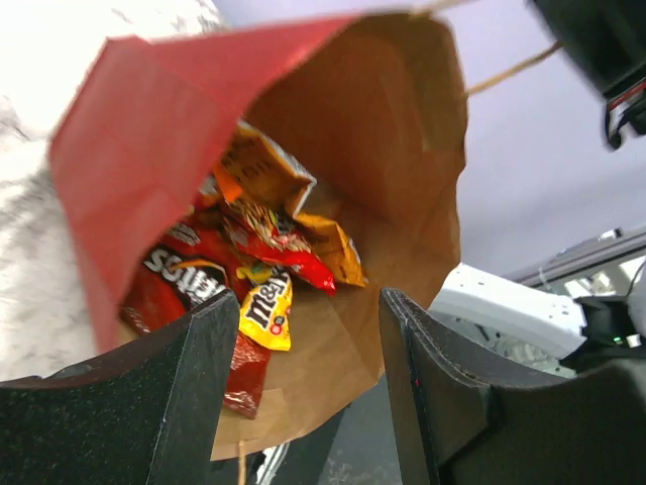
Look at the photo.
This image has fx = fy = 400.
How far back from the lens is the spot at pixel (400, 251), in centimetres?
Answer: 38.1 cm
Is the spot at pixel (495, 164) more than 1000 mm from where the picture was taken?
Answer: No
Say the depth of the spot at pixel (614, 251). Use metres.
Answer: 0.648 m
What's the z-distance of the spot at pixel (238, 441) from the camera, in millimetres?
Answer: 299 mm
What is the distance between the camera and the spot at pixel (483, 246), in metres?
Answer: 0.765 m
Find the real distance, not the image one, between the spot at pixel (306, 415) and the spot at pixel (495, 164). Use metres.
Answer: 0.549 m
